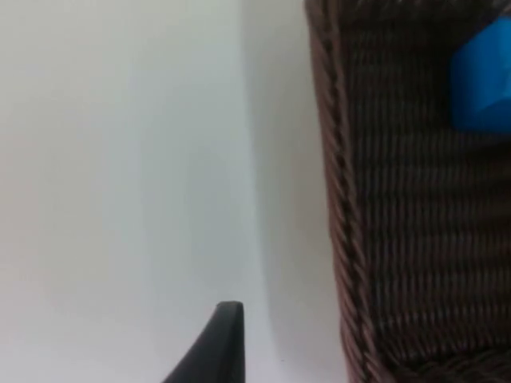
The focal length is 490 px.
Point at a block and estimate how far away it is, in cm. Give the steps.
Position in the image: (483, 80)
Endpoints: (479, 32), (479, 131)
Span in pixels = 131 − 32 = 99 px
True span ≈ 6.3 cm
Depth = focal length × true span ÷ span in pixels = 490 × 6.3 ÷ 99 = 31.2 cm
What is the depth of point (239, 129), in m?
0.335
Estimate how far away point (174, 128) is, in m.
0.328
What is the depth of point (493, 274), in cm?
32.9
